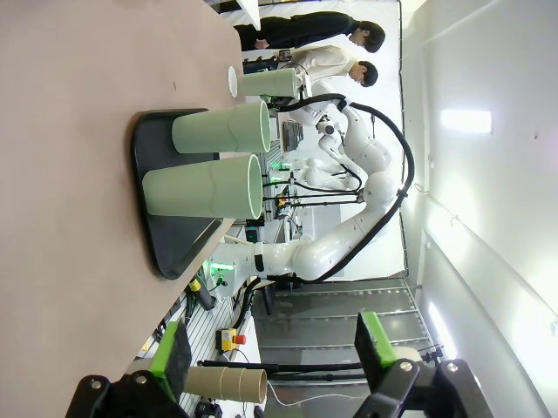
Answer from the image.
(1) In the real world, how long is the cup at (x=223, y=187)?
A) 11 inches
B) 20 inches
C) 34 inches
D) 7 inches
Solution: D)
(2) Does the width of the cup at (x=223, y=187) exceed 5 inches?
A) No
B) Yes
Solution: A)
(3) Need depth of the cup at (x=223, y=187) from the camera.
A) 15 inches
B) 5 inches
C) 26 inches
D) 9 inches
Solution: A)
